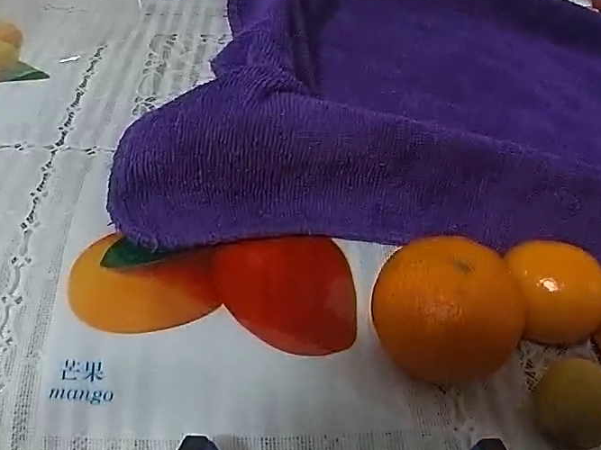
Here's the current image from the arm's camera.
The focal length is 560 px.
Carrying the red fruit @ (289, 291) to the purple towel @ (389, 96) means a horizontal move to the right in the frame.
Along the image's vertical axis, the red fruit @ (289, 291) is displaced from the purple towel @ (389, 96) in this direction: down.
the purple towel @ (389, 96) is the destination; in depth from the camera, the red fruit @ (289, 291) goes farther
